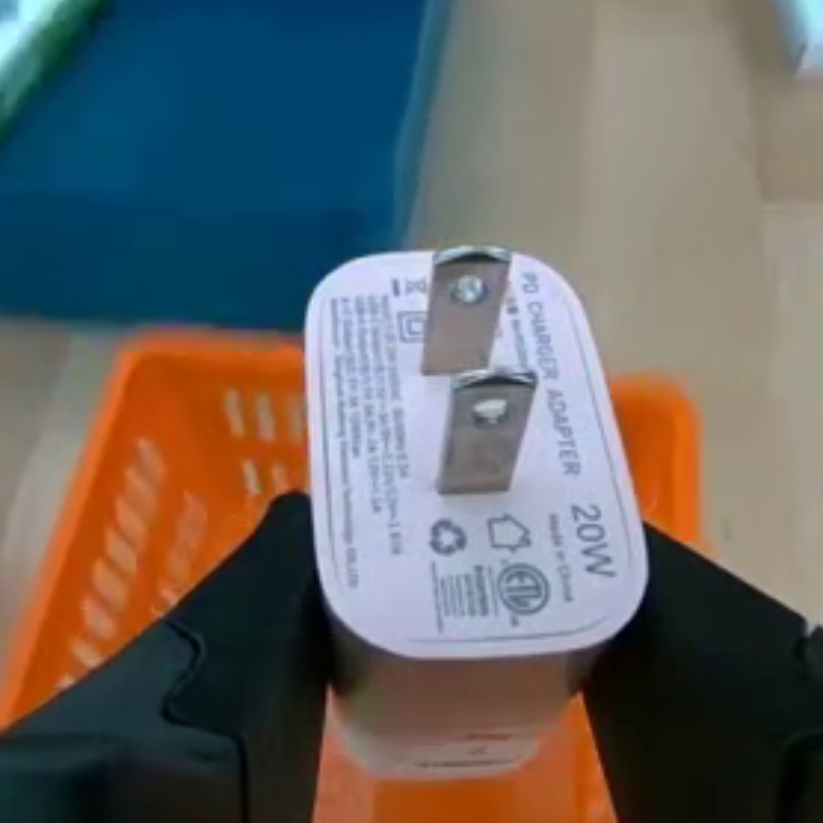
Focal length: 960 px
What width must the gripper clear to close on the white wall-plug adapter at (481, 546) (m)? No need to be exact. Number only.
0.03
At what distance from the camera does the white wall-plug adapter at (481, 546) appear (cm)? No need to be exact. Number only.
8
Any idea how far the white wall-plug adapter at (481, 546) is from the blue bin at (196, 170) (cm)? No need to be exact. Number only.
24
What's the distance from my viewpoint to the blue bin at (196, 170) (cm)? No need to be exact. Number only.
30
